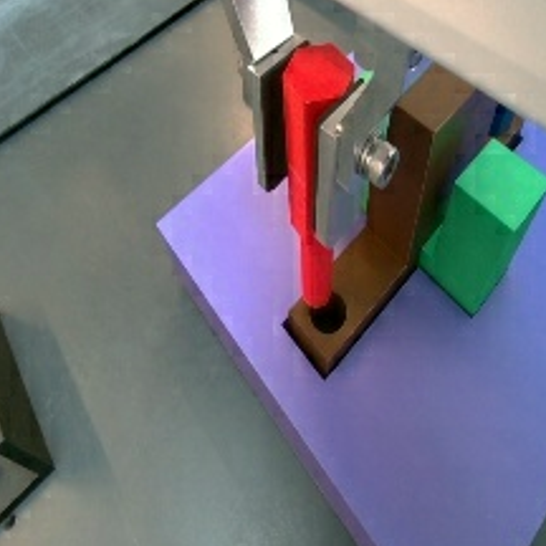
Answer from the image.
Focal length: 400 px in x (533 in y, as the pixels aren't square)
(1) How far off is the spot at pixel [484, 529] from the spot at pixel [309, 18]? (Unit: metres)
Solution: about 0.393 m
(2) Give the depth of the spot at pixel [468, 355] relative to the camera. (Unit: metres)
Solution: about 0.197 m
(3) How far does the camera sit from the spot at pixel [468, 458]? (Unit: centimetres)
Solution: about 17.7 cm
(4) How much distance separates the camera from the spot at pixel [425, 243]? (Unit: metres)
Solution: about 0.214 m
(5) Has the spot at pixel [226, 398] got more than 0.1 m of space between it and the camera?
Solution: yes
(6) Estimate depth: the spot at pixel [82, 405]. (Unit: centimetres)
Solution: about 27.0 cm
